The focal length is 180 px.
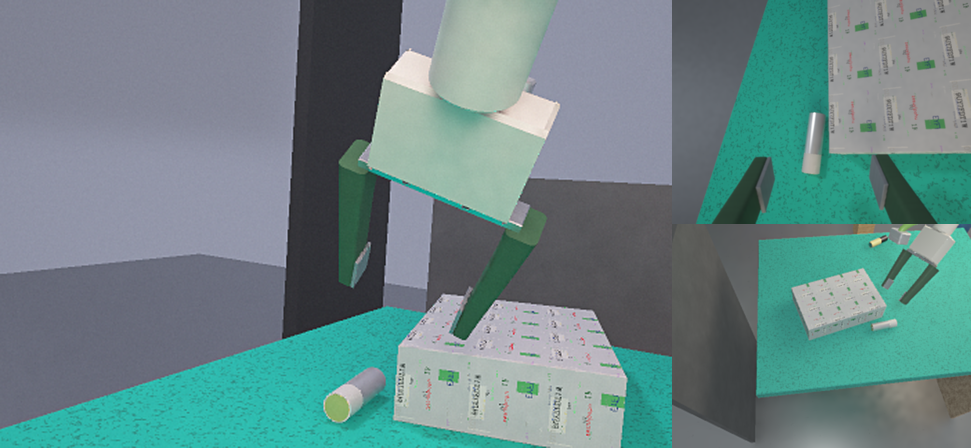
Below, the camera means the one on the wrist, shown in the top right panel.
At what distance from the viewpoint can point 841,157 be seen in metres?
0.216

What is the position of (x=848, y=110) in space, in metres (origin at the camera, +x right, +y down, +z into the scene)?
(0.025, -0.001, 0.170)

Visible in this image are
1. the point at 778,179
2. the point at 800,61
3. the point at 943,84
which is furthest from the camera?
the point at 800,61

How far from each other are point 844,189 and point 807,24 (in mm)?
240

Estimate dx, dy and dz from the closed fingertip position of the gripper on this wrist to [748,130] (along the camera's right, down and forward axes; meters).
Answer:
(-0.108, -0.012, 0.139)

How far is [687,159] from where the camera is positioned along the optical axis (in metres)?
1.289

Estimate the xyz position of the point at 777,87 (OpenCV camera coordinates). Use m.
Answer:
(-0.064, -0.036, 0.270)

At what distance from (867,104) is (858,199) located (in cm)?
10.8

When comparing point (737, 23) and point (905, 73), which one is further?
point (737, 23)

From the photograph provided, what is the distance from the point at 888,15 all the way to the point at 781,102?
6.66 inches

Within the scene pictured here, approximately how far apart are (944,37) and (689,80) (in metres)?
1.781

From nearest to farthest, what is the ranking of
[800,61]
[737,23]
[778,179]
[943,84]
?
[943,84] → [778,179] → [800,61] → [737,23]

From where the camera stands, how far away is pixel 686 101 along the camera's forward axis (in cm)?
143.5

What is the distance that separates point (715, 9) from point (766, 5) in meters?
1.673

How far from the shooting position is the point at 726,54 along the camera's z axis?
1412 mm

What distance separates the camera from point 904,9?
0.575 feet

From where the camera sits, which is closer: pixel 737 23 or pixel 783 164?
pixel 783 164

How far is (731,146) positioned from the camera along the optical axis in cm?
27.3

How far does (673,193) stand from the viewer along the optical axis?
4.123 feet

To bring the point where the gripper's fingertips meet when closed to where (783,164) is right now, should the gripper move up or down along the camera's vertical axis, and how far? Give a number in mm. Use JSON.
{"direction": "down", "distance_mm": 29}

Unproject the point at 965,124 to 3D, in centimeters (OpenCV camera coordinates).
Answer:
(10.9, 0.9, 13.8)

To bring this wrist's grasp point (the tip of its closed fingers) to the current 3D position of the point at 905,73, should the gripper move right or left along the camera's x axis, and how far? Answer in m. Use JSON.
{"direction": "right", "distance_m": 0.074}

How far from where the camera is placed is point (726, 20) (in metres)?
1.507

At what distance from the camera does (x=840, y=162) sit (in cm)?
21.5

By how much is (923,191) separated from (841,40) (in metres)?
0.174

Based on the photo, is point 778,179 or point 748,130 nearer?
point 778,179

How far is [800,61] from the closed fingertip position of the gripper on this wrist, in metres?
0.181
